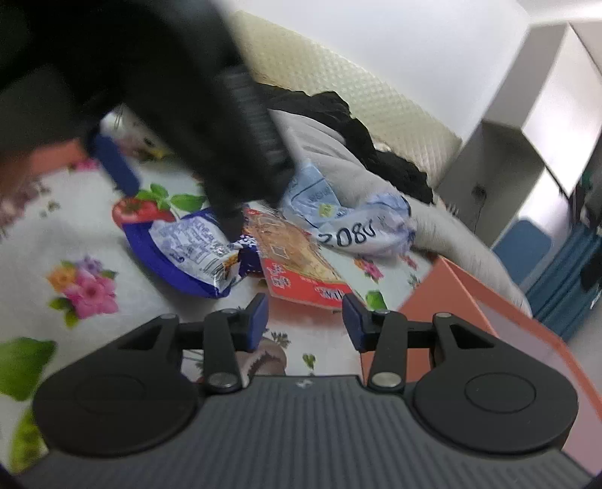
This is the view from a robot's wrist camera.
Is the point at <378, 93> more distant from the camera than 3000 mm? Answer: Nope.
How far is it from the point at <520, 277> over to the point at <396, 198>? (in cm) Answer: 140.1
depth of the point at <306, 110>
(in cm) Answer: 76.2
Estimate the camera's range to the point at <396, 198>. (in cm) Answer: 43.4
